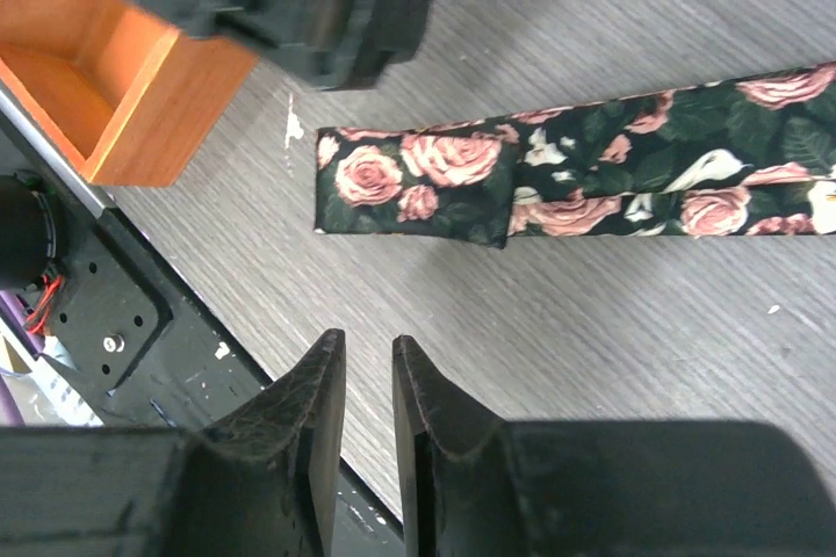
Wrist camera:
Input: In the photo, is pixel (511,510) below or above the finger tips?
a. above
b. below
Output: b
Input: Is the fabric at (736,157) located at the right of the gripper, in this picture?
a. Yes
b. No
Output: a
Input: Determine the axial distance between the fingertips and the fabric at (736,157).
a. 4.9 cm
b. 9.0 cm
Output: a
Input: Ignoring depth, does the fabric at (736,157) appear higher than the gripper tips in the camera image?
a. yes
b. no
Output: a
